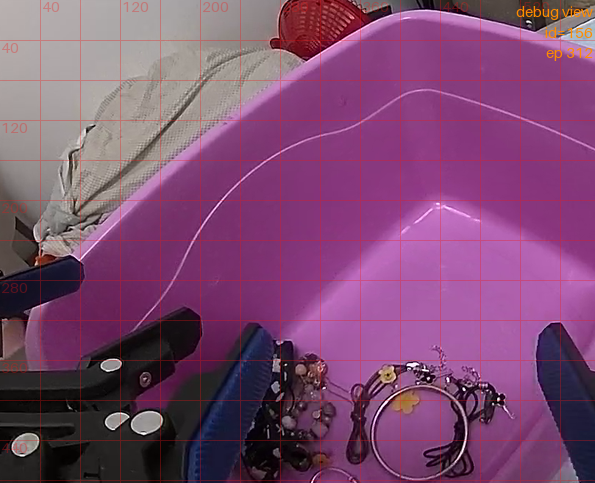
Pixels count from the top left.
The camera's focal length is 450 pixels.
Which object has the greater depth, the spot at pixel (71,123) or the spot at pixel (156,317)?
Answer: the spot at pixel (71,123)
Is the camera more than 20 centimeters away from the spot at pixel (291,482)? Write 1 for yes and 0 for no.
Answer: 1
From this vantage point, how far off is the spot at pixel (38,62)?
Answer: 94.0 centimeters
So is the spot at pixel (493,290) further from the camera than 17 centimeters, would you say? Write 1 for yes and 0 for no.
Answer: 1
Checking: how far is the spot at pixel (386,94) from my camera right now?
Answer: 33.4 centimeters
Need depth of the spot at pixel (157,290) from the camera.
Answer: 28.9 centimeters
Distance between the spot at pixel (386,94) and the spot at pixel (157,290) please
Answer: 22.1 centimeters
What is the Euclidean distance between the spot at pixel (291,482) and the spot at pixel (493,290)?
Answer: 22.1 centimeters
